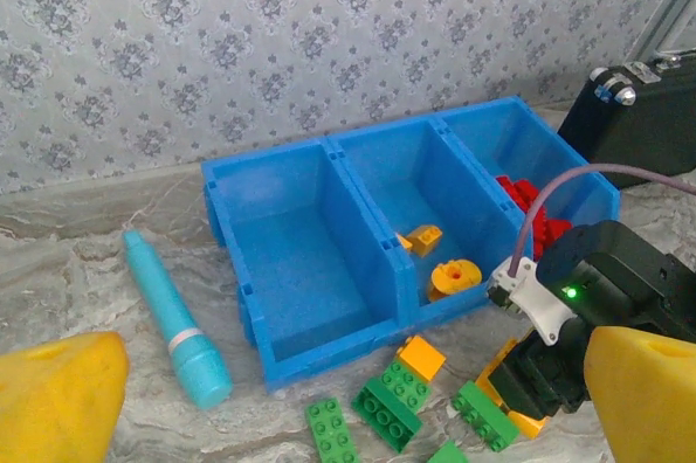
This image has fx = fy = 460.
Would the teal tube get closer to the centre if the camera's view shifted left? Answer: yes
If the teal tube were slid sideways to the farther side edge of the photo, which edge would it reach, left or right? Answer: right
